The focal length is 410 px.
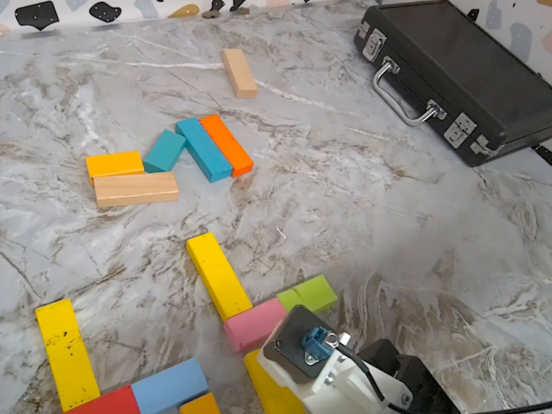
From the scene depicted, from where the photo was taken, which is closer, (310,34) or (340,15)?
(310,34)

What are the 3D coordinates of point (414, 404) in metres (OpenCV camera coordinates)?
(0.085, 0.116, 0.258)

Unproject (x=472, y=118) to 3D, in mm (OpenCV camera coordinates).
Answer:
(266, -110, 627)

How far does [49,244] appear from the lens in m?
0.377

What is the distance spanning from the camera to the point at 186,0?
0.705 m

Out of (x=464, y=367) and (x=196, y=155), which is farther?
(x=196, y=155)

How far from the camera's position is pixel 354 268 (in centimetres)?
47.3

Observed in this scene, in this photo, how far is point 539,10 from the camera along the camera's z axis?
74.2 cm

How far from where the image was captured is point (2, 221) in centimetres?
37.5

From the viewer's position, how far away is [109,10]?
2.089 ft

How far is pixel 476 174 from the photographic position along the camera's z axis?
0.645 metres

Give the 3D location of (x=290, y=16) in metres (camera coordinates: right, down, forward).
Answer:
(0.018, -0.311, 0.774)

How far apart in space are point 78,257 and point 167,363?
0.439 ft

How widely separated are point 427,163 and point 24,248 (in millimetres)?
532

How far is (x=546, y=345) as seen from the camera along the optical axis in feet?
1.608

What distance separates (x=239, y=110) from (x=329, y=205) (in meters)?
0.181

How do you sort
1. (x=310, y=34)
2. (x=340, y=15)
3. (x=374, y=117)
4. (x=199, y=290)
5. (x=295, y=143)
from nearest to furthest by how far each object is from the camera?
(x=199, y=290), (x=295, y=143), (x=374, y=117), (x=310, y=34), (x=340, y=15)

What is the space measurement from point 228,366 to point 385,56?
1.783 ft

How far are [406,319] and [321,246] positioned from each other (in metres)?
0.115

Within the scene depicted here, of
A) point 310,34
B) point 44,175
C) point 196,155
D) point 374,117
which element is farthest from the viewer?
point 310,34

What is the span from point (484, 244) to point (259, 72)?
1.264 ft

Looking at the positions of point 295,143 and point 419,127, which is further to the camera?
point 419,127

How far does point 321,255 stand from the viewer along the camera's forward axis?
0.470 m
